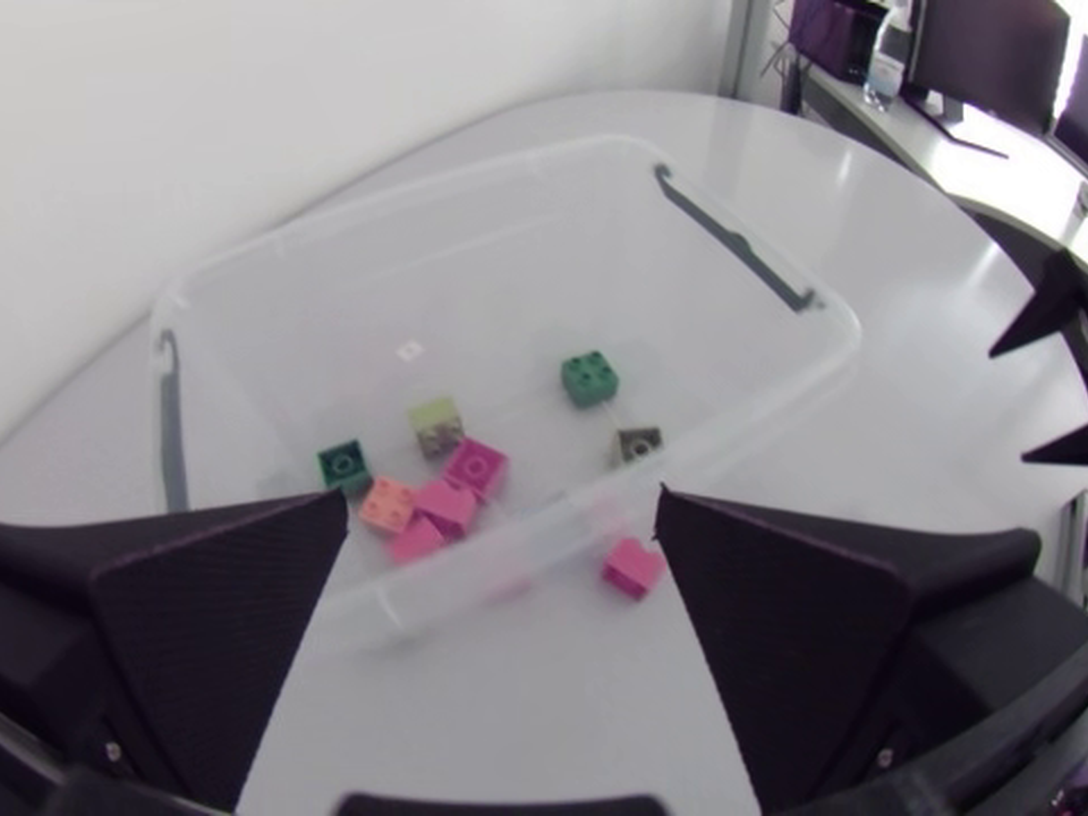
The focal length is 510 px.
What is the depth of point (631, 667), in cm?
25.6
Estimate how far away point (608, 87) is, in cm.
85.6
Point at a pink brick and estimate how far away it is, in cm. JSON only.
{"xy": [472, 472], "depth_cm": 31.8}
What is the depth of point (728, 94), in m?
0.766
